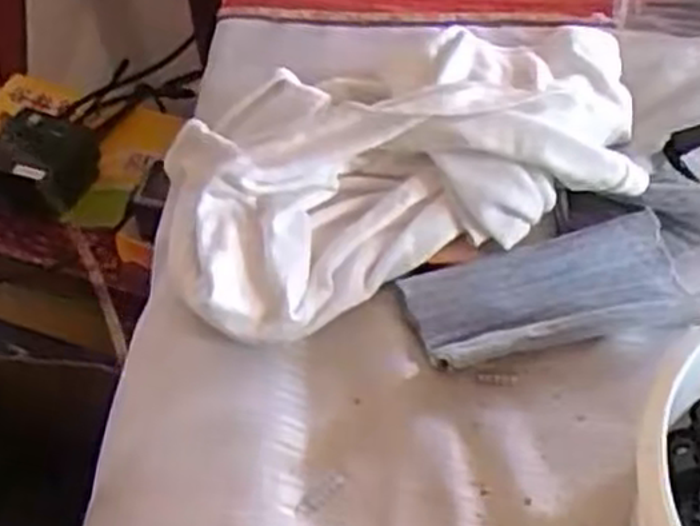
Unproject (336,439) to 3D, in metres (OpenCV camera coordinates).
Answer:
(-0.006, 0.075, 0.396)

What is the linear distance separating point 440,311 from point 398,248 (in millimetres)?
35

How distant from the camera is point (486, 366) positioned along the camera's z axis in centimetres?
41.2

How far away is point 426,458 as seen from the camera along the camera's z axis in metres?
0.38

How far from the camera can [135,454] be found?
389mm

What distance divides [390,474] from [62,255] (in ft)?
1.66

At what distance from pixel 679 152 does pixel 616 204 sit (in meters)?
0.06

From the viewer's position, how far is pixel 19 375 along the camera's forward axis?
31.18 inches

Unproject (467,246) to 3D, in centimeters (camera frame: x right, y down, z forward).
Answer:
(5.5, -0.8, 43.8)

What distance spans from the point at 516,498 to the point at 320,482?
7.9 cm

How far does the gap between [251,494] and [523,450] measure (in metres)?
0.11

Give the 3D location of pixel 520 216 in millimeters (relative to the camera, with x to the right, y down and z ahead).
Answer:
(78, -21, 424)

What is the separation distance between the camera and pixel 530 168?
41.5 centimetres

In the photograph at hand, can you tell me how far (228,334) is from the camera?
1.323ft

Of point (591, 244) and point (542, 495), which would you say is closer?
point (542, 495)

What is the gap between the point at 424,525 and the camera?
36.7cm

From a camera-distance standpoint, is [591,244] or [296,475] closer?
[296,475]

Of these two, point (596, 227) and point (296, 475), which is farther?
point (596, 227)

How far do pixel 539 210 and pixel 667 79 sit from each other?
0.15m

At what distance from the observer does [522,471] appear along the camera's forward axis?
38.1cm

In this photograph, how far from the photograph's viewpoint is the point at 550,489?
1.230 ft
